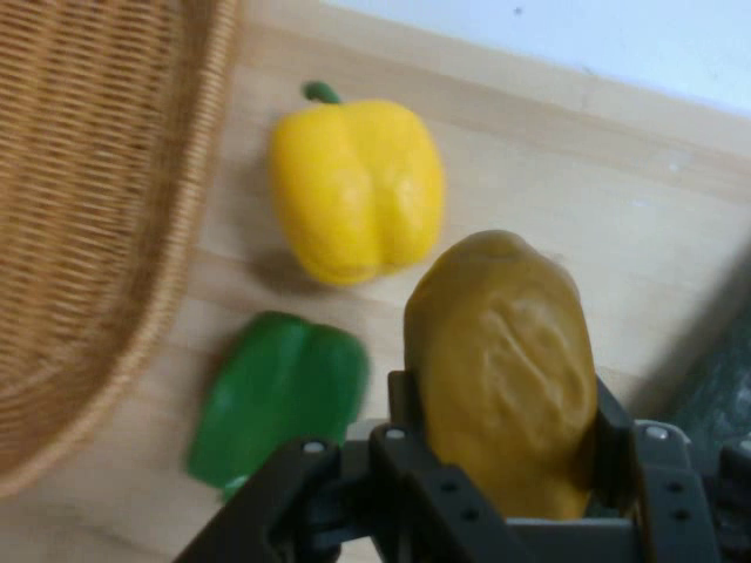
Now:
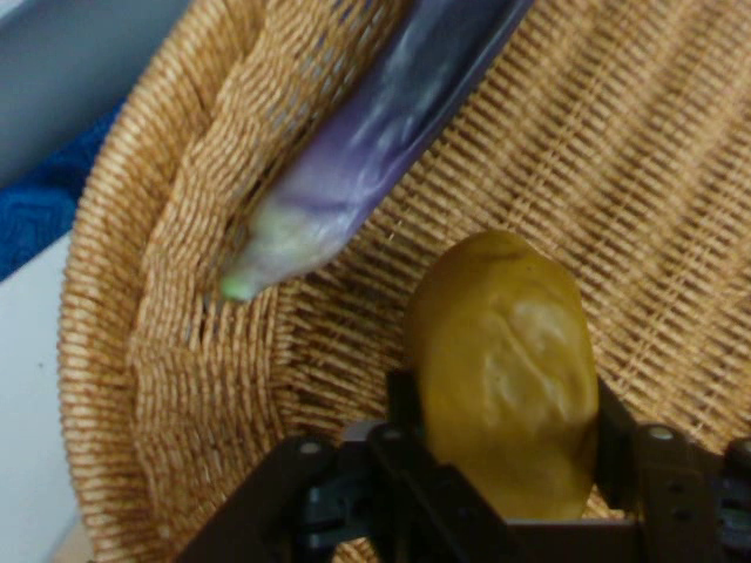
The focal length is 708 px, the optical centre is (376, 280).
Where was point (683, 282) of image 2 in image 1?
[48, 154]
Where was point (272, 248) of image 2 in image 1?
out of view
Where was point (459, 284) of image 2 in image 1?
moved
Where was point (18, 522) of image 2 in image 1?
out of view
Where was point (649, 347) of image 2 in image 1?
[33, 206]
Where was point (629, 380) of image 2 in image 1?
[23, 233]
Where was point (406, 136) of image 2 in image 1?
out of view
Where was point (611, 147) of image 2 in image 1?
out of view
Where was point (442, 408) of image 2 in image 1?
moved
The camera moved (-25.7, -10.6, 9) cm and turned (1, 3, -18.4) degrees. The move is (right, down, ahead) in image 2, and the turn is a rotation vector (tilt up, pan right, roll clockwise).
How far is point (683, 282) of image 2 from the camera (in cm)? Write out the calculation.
Match in image 1: (48, 154)
Lens distortion: small
Corrected for the turn = (48, 154) rotated by (-1, -3, 18.4) degrees = (60, 59)
Shift in x = 60 - 683 = -623 px
Pixels from centre = 60 - 376 = -316 px
Depth = (focal length * move right - pixels from centre * move ahead) / shift = (708 * (-25.7) - (-316) * 9) / (-623) = (-18195.6 - (-2844)) / (-623) = -15351.6 / (-623) = 24.6 cm
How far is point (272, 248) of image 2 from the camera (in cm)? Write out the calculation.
Match in image 1: out of view, so can't triangulate
Depth by eye: about 21.9 cm
